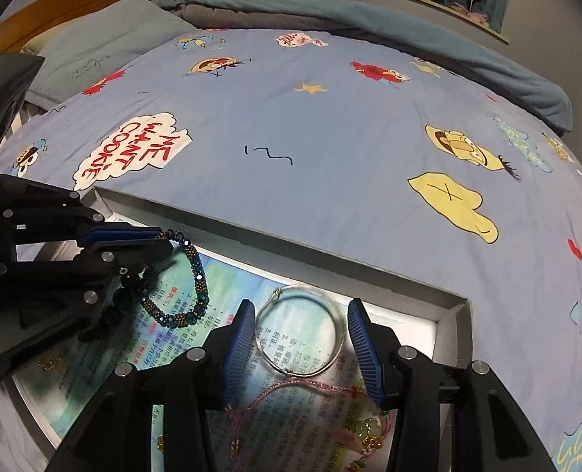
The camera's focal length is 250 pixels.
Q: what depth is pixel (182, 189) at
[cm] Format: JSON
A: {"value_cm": 20.2}
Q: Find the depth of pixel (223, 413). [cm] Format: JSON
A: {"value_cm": 10.5}
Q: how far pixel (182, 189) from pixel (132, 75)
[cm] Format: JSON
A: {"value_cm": 47.8}
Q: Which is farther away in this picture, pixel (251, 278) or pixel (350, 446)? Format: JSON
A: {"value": "pixel (251, 278)"}
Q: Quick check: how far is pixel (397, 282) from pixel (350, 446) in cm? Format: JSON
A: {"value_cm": 9.0}
